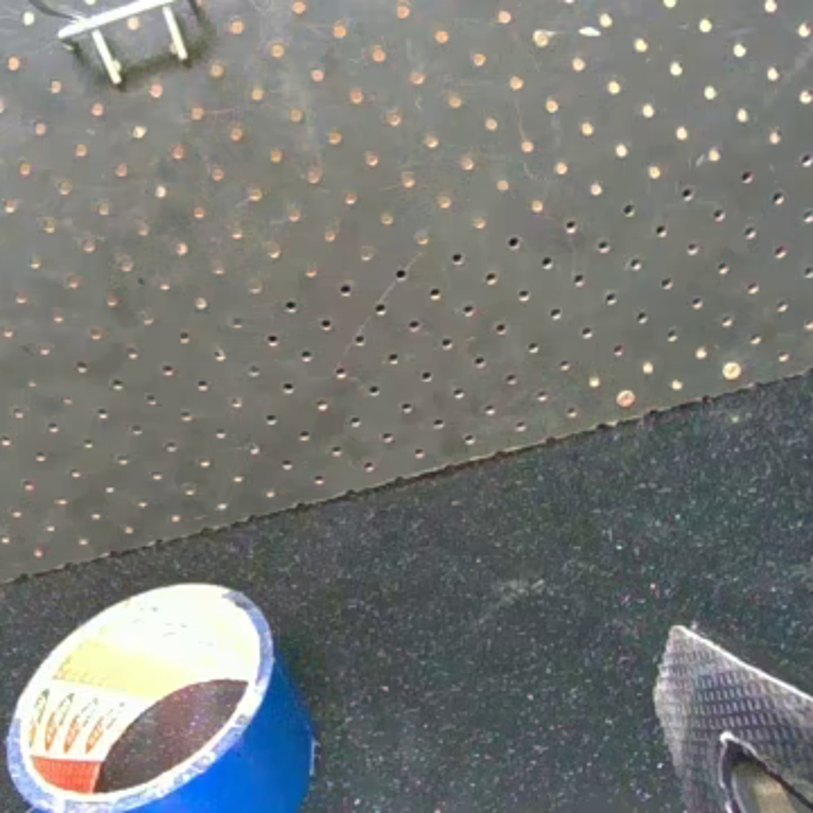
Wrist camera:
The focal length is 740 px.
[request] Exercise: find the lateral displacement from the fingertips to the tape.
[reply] Left 6.5 centimetres.
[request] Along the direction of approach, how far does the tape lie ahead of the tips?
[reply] 12.1 centimetres.
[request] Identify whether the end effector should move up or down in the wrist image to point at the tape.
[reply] Down.
